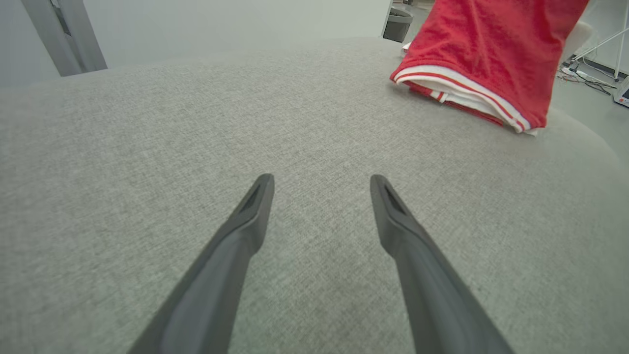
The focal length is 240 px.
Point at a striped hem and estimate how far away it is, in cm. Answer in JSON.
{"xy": [462, 88], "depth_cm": 24.1}
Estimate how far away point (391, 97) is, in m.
0.25
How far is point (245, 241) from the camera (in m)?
0.07
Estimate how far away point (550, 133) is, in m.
0.28
